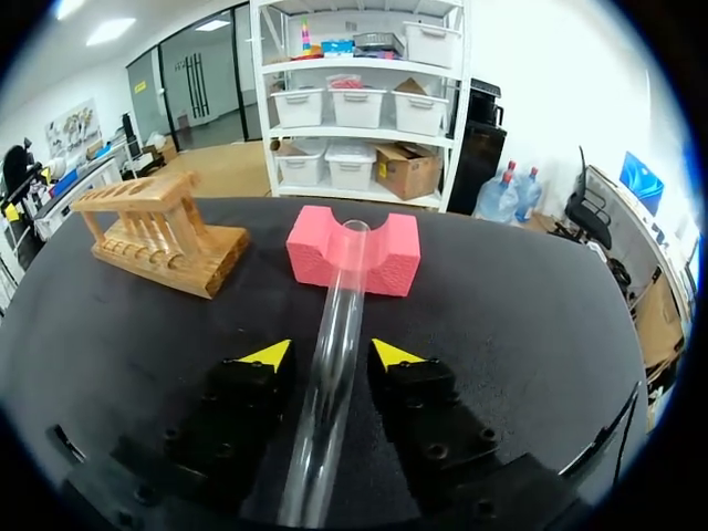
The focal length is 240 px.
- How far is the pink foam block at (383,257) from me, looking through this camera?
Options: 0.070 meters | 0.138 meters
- 0.138 meters
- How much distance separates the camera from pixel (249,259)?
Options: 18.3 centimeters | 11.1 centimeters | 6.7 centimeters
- 18.3 centimeters
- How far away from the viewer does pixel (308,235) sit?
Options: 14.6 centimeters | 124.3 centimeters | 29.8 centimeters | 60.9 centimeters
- 14.6 centimeters
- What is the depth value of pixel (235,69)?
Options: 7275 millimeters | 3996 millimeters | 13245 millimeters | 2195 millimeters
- 2195 millimeters
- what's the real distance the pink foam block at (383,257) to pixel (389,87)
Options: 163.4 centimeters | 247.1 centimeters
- 163.4 centimeters
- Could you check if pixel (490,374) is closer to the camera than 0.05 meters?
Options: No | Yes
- No
